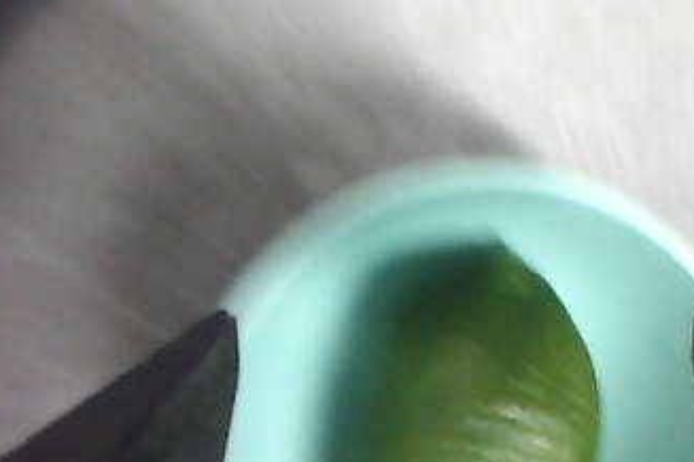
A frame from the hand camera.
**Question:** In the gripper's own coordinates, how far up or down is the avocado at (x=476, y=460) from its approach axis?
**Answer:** You'd move 5.8 cm down.

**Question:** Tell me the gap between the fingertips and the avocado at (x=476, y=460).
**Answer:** Estimated at 7.3 cm.

